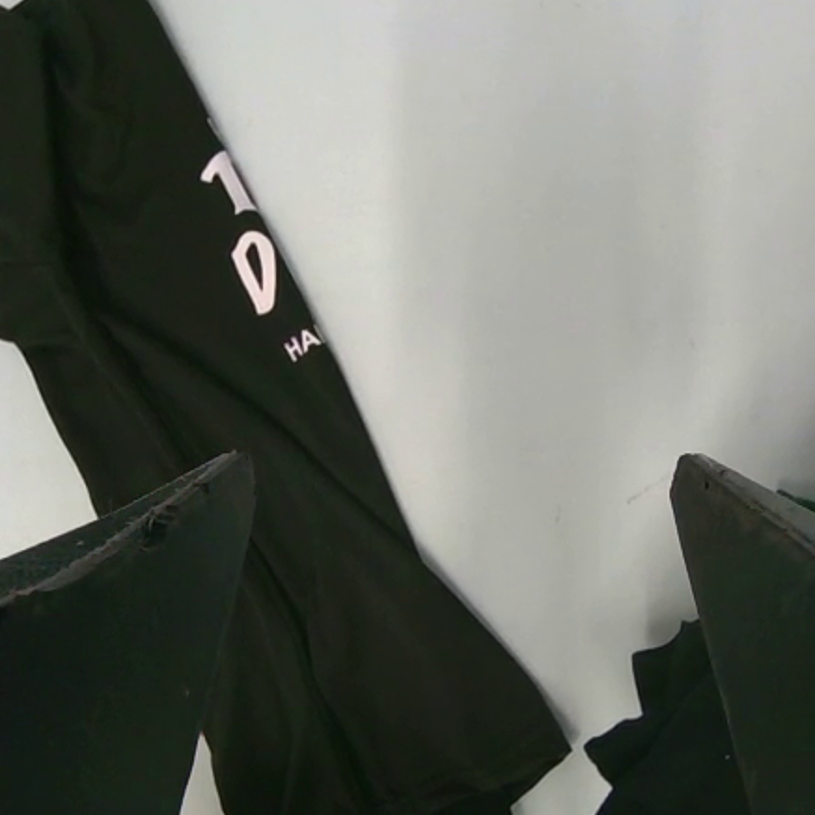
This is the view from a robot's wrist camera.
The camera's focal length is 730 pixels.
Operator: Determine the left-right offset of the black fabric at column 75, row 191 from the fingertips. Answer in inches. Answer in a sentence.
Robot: The arm's lateral step to align the jaws with the black fabric at column 75, row 191 is 10.2 in left.
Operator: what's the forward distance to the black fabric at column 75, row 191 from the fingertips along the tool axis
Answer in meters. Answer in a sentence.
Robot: Along the gripper's pointing direction, the black fabric at column 75, row 191 lies ahead of the fingertips by 0.322 m.
